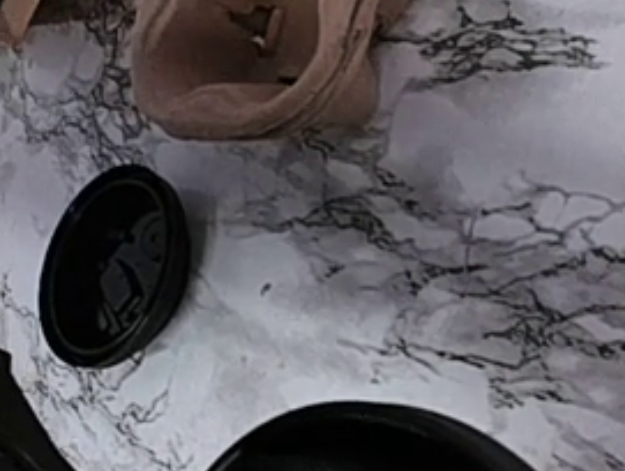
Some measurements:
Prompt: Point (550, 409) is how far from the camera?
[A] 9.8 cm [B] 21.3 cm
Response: B

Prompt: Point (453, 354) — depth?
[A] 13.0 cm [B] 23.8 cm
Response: B

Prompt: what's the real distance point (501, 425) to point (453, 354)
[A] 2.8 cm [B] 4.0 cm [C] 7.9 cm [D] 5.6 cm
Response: A

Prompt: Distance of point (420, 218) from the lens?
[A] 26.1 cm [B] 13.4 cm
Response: A

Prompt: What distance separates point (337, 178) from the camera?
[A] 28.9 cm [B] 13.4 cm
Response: A

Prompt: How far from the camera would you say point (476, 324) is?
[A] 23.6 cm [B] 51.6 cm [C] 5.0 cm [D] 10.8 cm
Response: A

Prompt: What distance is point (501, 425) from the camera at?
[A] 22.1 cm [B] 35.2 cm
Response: A

